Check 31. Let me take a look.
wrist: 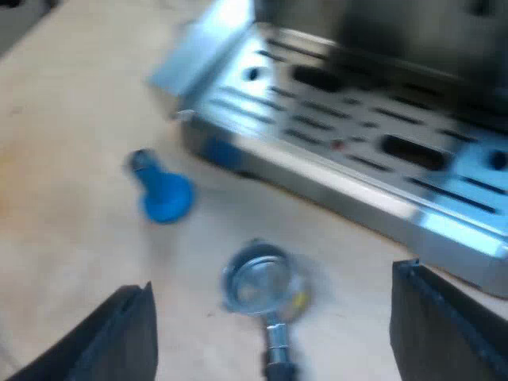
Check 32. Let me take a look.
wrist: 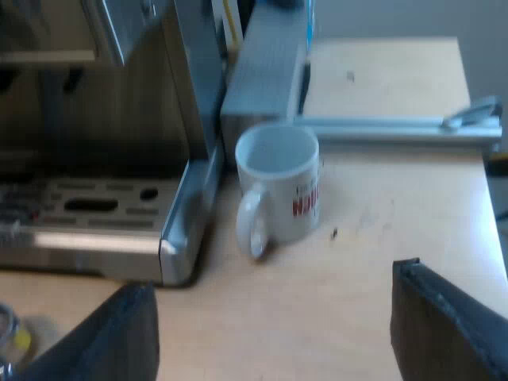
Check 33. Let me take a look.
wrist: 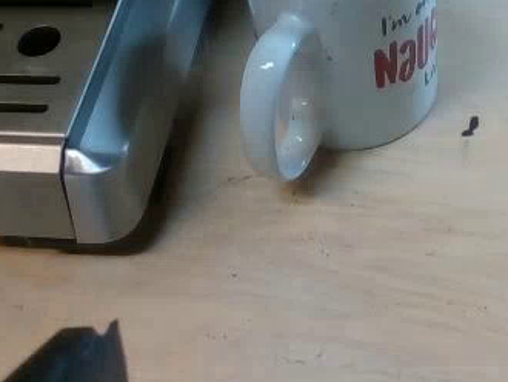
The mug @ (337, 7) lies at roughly 35.9 centimetres from the camera.
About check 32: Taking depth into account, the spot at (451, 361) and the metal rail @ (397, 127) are 52.9 centimetres apart.
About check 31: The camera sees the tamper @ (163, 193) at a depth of 43.0 centimetres.
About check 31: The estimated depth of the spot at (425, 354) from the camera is 9.7 centimetres.
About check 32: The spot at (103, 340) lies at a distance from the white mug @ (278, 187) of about 36.9 centimetres.
